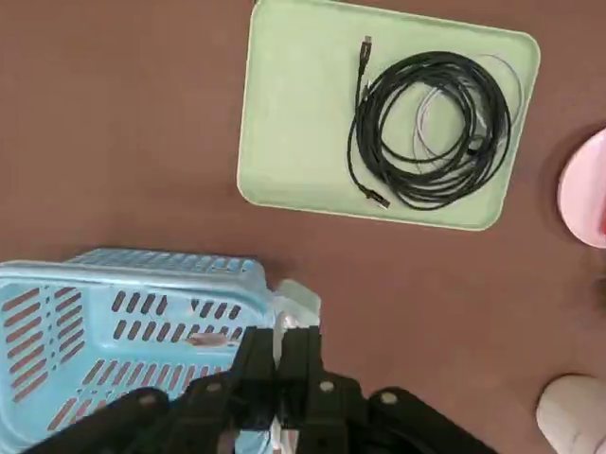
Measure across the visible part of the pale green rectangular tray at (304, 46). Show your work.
True size ≈ 38.0 cm
Opposite edges: (244, 97), (521, 129)
Apparent size = √((521 - 244)² + (129 - 97)²) = 279 px
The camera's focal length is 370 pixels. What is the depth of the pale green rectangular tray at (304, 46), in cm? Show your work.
Depth = focal length · true size / apparent size = 370 · 38.0 / 279 = 50.4 cm
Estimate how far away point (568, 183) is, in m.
0.514
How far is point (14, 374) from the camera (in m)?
0.410
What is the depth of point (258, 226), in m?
0.522
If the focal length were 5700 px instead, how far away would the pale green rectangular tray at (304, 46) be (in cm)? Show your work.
Depth = focal length · true size / apparent size = 5700 · 38.0 / 279 = 776.3 cm
